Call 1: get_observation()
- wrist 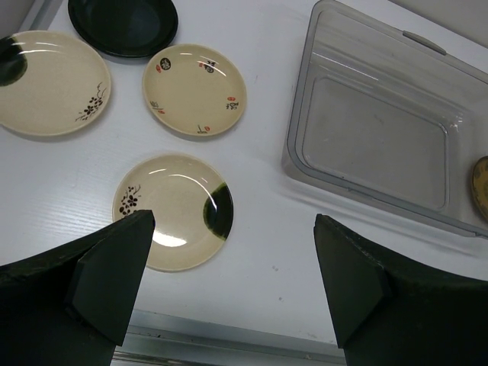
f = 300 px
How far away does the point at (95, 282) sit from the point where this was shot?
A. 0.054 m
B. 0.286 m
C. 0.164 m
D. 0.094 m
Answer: D.
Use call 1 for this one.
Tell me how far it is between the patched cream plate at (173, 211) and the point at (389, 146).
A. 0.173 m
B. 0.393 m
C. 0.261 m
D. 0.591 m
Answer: B.
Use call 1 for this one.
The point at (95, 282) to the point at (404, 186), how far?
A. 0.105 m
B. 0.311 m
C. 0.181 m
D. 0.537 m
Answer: D.
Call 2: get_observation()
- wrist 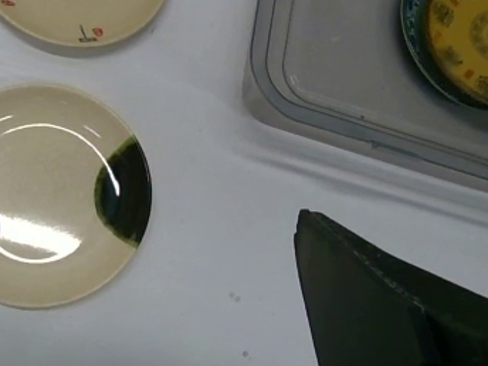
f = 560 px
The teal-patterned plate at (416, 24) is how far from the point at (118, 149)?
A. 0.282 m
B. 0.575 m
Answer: A.
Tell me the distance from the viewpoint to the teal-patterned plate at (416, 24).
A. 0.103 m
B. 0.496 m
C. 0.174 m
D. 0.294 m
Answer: B.
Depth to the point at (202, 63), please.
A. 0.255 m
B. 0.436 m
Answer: B.
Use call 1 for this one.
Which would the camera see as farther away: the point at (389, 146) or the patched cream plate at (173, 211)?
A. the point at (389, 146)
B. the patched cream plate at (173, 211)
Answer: A.
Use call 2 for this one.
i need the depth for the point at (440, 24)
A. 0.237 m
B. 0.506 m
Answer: B.
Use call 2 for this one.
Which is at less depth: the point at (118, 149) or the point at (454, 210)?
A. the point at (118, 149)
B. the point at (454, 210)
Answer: A.
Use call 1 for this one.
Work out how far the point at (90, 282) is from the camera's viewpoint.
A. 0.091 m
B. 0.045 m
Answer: A.
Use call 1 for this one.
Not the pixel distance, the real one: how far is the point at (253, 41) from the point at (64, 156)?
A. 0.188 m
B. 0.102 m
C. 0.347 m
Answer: C.
